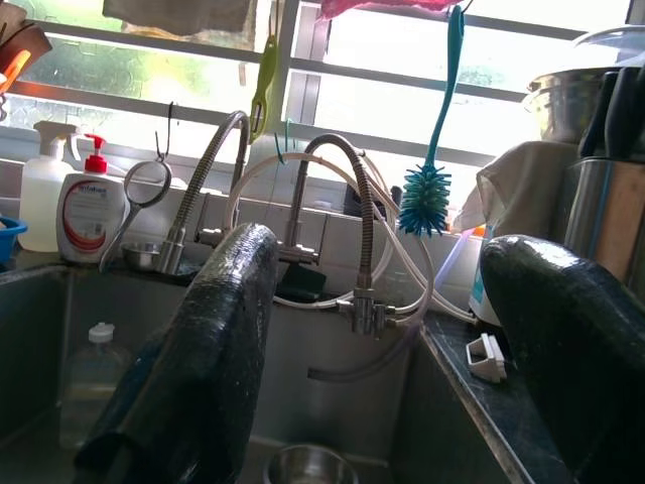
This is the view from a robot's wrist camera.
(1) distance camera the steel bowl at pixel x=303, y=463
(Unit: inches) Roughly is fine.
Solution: 21 in
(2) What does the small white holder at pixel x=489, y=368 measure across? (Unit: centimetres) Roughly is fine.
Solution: 4 cm
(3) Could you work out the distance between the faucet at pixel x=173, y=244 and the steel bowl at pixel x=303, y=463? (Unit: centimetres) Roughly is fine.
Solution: 35 cm
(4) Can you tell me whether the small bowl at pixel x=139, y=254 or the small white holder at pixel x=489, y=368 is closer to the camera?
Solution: the small white holder
